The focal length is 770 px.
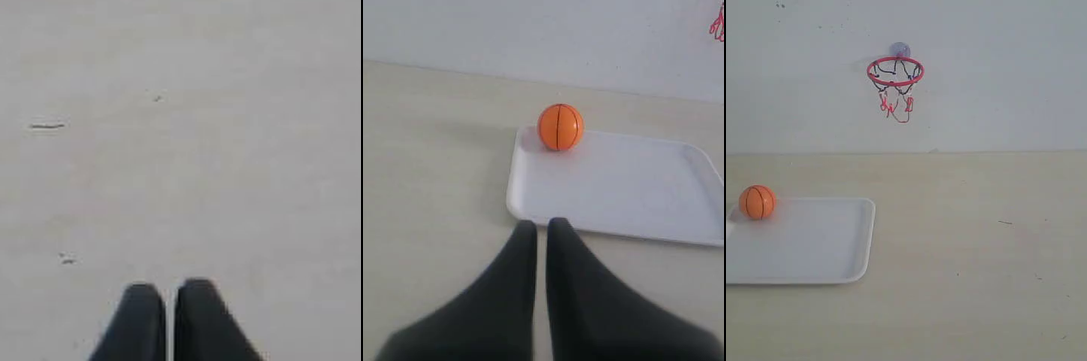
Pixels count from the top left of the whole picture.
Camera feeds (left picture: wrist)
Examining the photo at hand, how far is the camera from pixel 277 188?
0.38m

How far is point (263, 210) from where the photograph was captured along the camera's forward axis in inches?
14.70

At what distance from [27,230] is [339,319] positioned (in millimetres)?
168

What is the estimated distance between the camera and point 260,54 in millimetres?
483

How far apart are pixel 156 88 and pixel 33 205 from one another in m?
0.12

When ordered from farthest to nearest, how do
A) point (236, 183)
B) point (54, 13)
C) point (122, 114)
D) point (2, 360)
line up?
point (54, 13) > point (122, 114) > point (236, 183) > point (2, 360)

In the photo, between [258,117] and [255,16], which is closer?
[258,117]

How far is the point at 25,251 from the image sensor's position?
0.39 metres

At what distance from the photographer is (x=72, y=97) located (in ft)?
1.61

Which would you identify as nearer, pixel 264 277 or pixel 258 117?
pixel 264 277

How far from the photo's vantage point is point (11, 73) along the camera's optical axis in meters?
0.53

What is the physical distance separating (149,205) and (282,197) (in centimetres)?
6.8

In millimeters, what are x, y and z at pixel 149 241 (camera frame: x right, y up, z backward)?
(-15, -29, -373)

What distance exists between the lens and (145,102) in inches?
18.46

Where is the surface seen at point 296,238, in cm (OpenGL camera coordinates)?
(5.3, -2.6, -35.4)

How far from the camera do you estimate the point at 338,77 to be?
447mm

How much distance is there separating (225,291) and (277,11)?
264 millimetres

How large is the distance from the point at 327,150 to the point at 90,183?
128 mm

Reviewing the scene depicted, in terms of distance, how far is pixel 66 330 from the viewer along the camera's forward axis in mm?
339

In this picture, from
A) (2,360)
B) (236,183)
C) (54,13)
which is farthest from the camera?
(54,13)

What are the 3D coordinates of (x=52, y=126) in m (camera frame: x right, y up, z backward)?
(-0.079, 0.034, -0.470)

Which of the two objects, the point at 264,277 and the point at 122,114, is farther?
the point at 122,114

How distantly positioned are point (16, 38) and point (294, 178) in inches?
11.08
